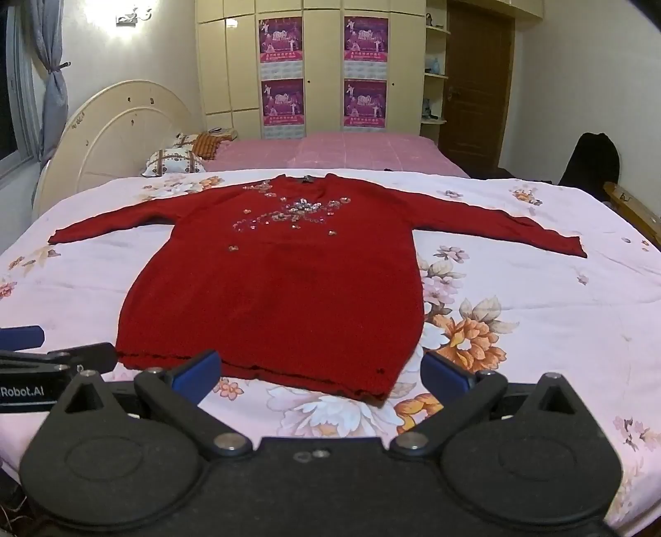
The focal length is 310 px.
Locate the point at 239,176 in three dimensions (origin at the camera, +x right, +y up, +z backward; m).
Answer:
(-0.225, 0.281, -0.759)

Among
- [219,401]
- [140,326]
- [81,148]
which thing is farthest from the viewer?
[81,148]

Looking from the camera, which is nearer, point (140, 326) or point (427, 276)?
point (140, 326)

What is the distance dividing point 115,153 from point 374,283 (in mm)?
1768

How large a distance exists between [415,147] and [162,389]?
2.08m

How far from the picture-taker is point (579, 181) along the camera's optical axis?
1703 mm

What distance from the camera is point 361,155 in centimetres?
160.0

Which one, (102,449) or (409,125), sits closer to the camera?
(102,449)

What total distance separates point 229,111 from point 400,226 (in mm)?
2720

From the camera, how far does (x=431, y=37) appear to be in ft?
7.17

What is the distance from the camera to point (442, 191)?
26.61 inches

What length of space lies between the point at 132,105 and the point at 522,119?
3.66 metres

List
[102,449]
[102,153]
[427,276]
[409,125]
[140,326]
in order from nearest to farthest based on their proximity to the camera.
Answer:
[102,449], [140,326], [427,276], [102,153], [409,125]

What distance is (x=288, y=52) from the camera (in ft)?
7.06

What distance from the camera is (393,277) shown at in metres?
0.41

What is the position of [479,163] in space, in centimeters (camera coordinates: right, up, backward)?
(183.2, 141.0, -312.1)

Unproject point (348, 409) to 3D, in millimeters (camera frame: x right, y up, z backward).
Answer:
(23, -117, -267)

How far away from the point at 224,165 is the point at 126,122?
73.0cm

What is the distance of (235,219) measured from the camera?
56.0 centimetres

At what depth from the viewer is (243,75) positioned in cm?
228.3

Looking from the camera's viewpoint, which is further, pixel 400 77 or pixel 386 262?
pixel 400 77

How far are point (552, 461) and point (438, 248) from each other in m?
0.48

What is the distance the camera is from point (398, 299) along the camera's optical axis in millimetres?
372
